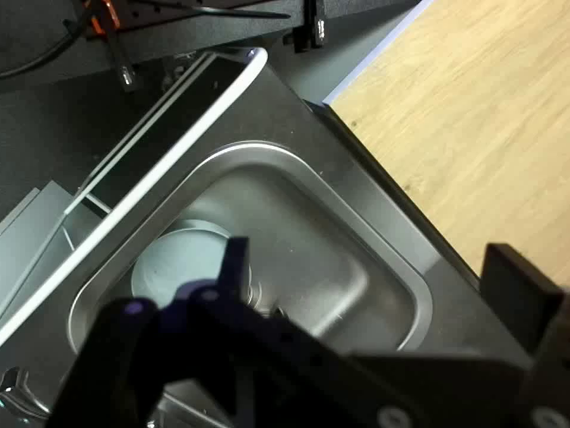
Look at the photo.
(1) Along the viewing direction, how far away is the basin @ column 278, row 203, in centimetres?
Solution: Looks like 70.7 centimetres.
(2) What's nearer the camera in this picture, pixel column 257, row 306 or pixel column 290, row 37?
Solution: Pretty sure it's pixel column 290, row 37.
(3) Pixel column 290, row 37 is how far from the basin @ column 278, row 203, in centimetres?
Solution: Estimated: 25.1 centimetres.
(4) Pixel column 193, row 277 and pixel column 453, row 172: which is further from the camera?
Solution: Pixel column 193, row 277 sits farther back.
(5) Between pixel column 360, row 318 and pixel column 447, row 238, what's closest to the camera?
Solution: Pretty sure it's pixel column 447, row 238.
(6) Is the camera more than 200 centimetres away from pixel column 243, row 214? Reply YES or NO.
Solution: NO
